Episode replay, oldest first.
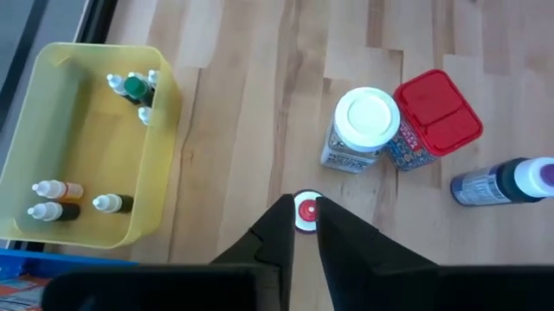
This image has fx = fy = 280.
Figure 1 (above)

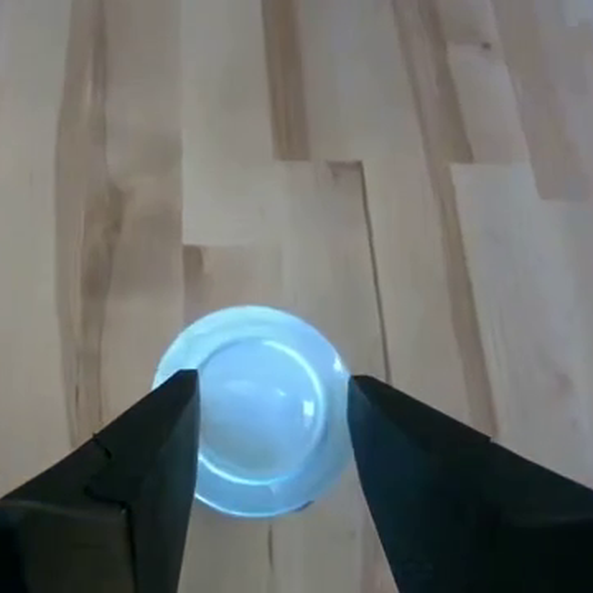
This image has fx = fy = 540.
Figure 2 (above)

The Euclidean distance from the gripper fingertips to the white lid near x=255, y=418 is 1.0 centimetres.
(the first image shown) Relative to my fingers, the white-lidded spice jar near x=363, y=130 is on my right.
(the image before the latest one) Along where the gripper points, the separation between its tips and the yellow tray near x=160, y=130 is 16.7 centimetres.
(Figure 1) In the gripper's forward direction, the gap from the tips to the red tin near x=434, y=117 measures 12.0 centimetres.
